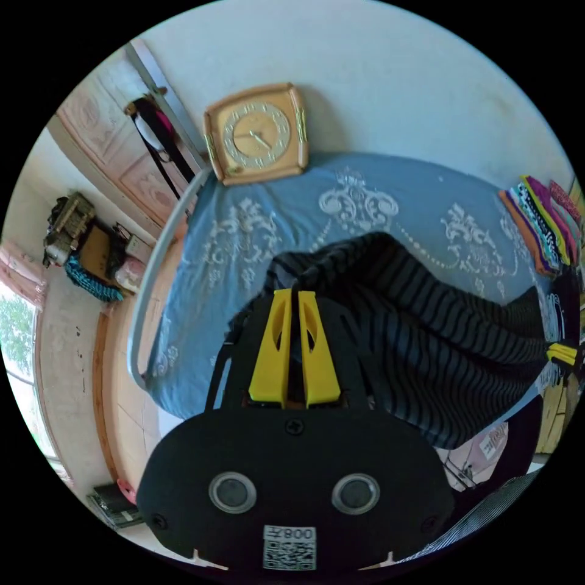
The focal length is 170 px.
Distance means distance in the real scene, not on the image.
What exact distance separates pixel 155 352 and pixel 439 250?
3.317ft

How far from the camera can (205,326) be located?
0.472 m

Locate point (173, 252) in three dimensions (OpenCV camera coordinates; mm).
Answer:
(-1308, -478, 1561)

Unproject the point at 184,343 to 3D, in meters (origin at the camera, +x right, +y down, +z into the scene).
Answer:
(-0.345, 0.148, 0.465)

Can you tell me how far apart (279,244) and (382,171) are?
1.778 ft

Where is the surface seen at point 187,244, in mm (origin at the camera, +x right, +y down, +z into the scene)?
(-430, -212, 598)

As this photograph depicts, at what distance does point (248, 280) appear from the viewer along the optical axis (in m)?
0.491

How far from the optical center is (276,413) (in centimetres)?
5.1

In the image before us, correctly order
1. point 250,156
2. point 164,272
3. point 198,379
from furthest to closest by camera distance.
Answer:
point 164,272, point 250,156, point 198,379

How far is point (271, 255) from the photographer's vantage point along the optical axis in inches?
19.85

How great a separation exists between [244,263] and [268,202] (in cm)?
26.6

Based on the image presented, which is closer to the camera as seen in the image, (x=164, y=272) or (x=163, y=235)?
(x=163, y=235)

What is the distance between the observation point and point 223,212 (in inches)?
24.23

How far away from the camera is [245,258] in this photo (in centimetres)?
52.0

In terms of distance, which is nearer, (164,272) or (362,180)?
(362,180)

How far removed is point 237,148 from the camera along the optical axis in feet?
1.815

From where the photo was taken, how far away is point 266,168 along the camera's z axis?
24.09 inches

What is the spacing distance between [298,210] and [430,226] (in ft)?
1.499

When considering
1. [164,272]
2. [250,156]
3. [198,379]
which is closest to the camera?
[198,379]

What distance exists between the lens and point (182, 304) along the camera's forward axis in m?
0.513

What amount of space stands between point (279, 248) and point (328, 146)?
0.597 metres

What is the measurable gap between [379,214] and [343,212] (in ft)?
0.401
